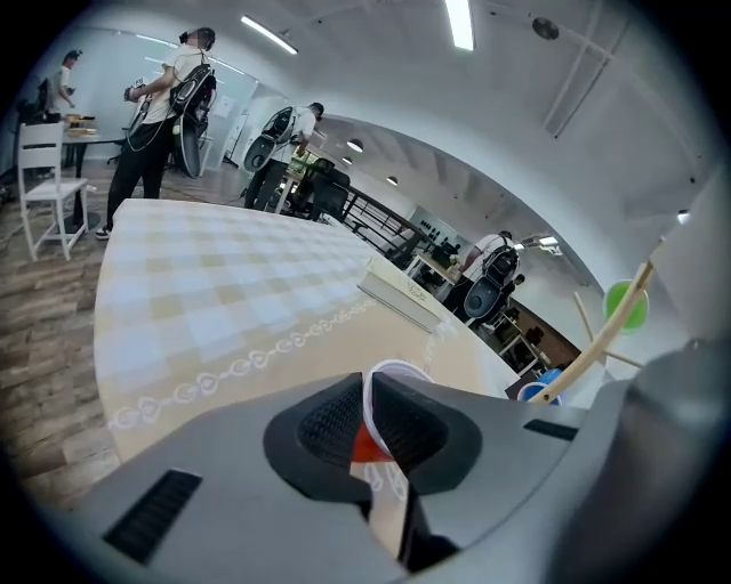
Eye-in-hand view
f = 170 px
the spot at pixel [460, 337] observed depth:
0.508 metres
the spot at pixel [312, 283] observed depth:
0.299 metres
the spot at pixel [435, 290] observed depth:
3.835 metres
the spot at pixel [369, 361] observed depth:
0.226 metres
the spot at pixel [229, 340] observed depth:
0.145 metres
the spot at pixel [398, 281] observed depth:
0.424 metres
